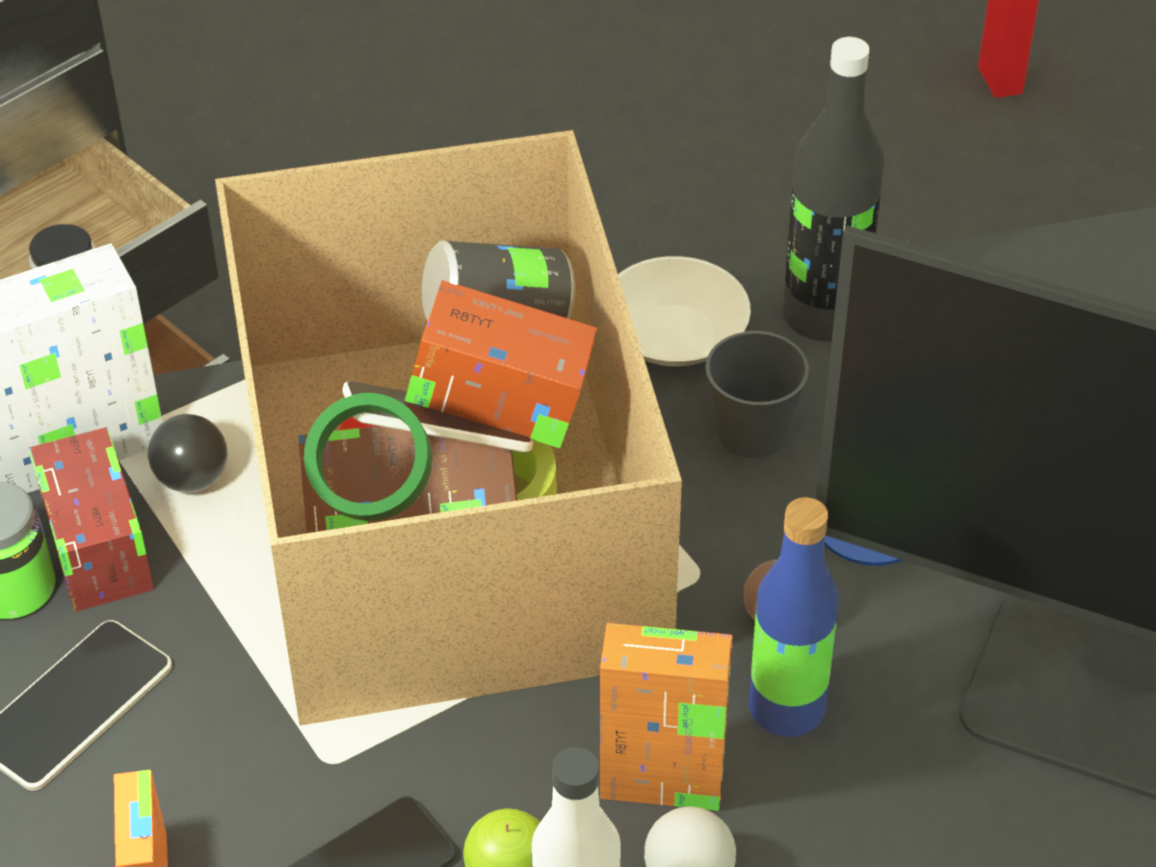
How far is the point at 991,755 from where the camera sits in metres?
1.825

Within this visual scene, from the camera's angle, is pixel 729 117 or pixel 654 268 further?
pixel 729 117

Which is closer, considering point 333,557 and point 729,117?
point 333,557

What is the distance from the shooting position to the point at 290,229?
1.998m

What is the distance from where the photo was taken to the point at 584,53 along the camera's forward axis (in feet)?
12.328

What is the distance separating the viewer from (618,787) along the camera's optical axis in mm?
1786

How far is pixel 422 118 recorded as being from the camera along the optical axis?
365.3cm

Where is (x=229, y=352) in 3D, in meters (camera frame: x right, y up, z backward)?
(-0.487, 0.114, -3.314)

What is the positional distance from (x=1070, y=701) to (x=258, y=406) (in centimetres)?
73.9

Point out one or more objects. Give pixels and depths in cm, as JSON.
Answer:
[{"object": "bowl", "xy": [682, 308], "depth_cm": 215.3}, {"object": "box", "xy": [501, 363], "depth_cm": 181.2}]

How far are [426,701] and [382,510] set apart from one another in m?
0.177

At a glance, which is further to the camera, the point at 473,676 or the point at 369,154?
the point at 369,154

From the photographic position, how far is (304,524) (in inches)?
78.02

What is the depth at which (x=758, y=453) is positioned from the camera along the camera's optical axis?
6.654 feet

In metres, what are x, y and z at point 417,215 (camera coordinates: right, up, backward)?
(-0.136, 0.186, -2.015)

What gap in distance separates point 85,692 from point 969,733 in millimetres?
692

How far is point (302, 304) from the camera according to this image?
2.064 metres

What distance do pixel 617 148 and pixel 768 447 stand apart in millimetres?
1642
